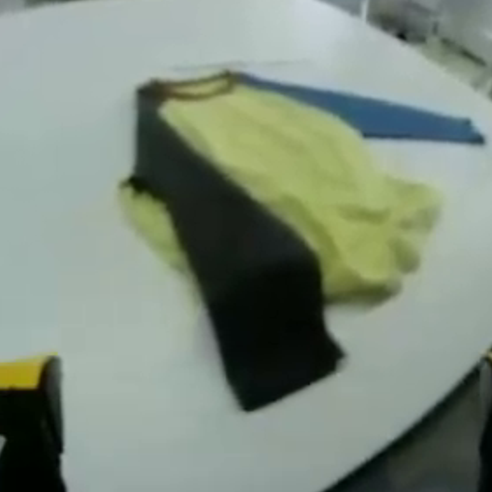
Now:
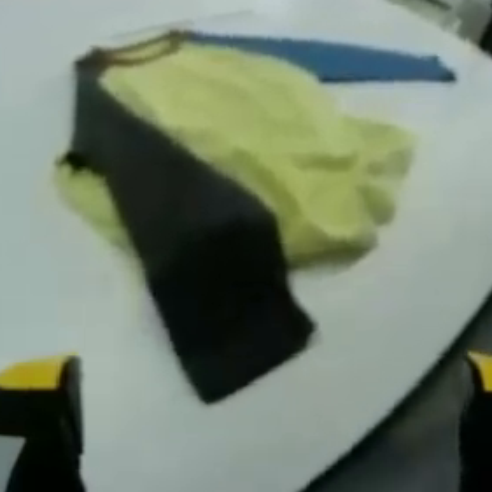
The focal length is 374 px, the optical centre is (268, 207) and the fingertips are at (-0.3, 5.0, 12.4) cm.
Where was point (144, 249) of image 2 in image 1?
[203, 275]
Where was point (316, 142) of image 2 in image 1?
[356, 196]
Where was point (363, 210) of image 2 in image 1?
[392, 260]
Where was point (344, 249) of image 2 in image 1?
[373, 291]
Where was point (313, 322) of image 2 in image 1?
[342, 351]
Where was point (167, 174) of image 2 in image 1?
[223, 210]
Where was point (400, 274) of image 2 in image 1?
[421, 317]
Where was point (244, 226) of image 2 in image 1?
[292, 266]
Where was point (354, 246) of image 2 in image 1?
[383, 289]
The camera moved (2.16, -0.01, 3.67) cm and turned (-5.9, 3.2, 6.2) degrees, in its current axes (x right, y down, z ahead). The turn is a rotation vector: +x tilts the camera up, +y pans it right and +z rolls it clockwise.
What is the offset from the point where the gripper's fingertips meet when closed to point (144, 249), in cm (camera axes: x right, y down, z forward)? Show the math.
In image 1: (203, 275)
Lens distortion: too large to triangulate
Depth ≈ 23.4 cm
Right of the camera ≈ -8.1 cm
Down from the camera ≈ 2.8 cm
Offset = (right, down, depth) - fingertips = (-8.1, 2.8, 23.4) - (-0.3, 5.0, 12.4) = (-7.8, -2.2, 11.0) cm
If I closed now, would that point be between the fingertips? no
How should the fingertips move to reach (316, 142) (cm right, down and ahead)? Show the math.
In image 1: (356, 196)
Lens distortion: too large to triangulate
Depth ≈ 34.2 cm
Right of the camera = (x - centre x) * depth / focal length = (316 - 268) * 34.2 / 374 = 4.4 cm
Down from the camera = (y - centre y) * depth / focal length = (142 - 207) * 34.2 / 374 = -5.9 cm
Offset = (right, down, depth) - fingertips = (4.4, -5.9, 34.2) - (-0.3, 5.0, 12.4) = (4.7, -10.9, 21.8) cm
If I closed now, would that point be between the fingertips? no
